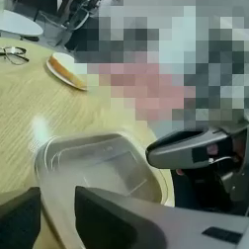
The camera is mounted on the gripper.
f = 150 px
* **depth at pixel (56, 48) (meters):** 2.472
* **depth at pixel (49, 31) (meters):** 2.452
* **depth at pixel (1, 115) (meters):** 0.151
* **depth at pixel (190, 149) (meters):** 0.191
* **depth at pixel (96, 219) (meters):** 0.081
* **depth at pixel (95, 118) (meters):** 0.307
